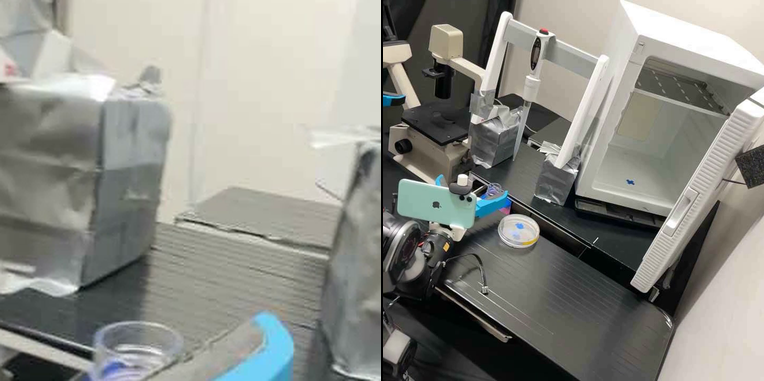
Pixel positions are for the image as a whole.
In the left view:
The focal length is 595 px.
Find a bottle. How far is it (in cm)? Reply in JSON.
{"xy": [133, 346], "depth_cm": 24.3}
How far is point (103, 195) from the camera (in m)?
0.349
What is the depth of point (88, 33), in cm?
121.9
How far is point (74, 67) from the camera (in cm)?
39.9
